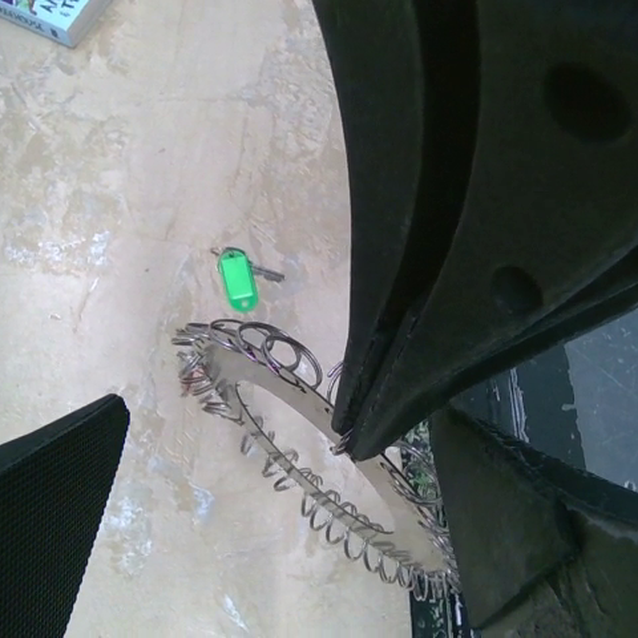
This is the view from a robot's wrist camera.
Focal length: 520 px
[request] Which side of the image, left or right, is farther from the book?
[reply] Right
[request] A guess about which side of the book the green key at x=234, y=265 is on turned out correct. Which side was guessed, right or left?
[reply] Right
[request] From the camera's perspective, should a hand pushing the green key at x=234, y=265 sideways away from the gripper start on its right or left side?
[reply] Right
